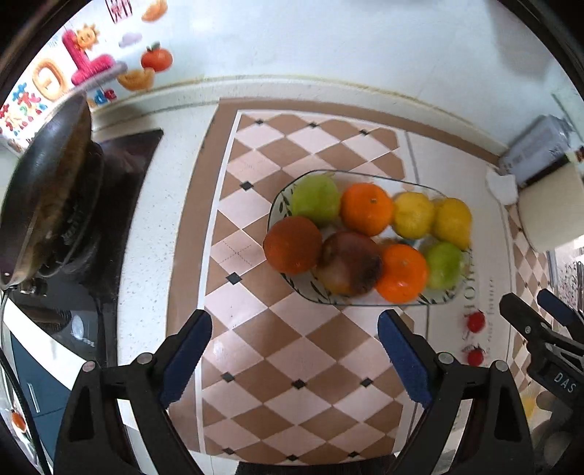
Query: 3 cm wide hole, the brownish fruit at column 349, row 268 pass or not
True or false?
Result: False
